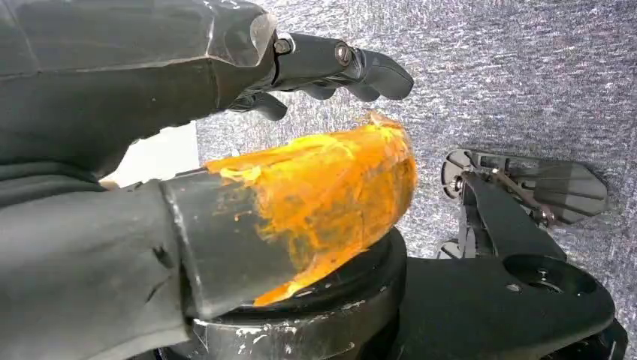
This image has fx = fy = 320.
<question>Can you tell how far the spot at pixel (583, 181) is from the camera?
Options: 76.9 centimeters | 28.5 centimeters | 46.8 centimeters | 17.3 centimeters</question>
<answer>46.8 centimeters</answer>
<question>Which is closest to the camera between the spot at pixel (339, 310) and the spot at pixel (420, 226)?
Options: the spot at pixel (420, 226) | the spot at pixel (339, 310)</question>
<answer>the spot at pixel (339, 310)</answer>
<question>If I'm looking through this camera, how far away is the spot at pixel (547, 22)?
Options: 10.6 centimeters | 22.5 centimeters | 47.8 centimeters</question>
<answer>47.8 centimeters</answer>
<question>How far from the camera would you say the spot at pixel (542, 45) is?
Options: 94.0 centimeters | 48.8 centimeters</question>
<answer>48.8 centimeters</answer>
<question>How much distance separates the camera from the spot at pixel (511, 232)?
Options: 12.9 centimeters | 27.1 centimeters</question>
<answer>27.1 centimeters</answer>
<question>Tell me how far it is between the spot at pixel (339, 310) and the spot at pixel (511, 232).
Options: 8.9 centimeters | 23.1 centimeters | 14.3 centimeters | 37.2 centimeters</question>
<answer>23.1 centimeters</answer>
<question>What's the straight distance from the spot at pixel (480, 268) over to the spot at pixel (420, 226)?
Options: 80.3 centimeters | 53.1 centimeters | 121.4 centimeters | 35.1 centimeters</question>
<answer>53.1 centimeters</answer>
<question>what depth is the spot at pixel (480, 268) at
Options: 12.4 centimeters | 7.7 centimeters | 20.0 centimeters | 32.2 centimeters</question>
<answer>20.0 centimeters</answer>
